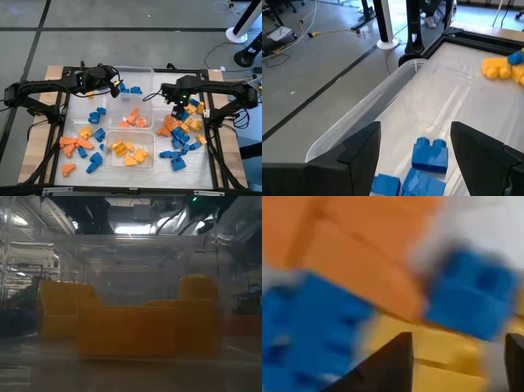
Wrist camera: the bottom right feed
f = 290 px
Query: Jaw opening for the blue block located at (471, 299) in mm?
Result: 69
